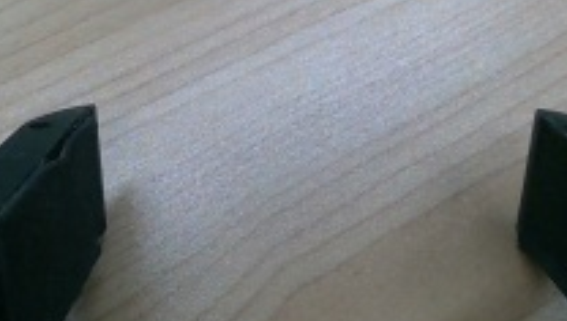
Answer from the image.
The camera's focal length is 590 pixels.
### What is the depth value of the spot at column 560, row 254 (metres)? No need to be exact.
0.08 m.

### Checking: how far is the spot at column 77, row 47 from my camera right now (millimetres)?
118 mm.

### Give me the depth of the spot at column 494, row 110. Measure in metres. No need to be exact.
0.12 m.

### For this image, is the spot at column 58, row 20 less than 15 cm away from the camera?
Yes.

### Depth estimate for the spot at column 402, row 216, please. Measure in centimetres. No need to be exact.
11 cm.

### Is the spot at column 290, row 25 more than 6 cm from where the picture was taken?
Yes.

